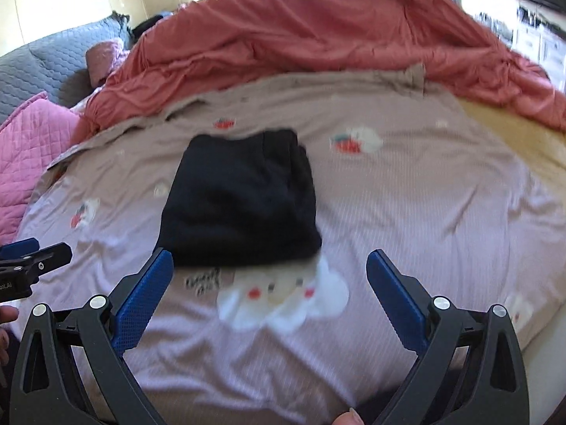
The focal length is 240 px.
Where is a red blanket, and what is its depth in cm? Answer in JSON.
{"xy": [305, 17], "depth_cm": 61.3}
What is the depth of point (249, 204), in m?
0.27
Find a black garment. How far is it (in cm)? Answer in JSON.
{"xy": [240, 205], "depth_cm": 27.5}
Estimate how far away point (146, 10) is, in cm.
201.4
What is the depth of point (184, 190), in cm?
30.8
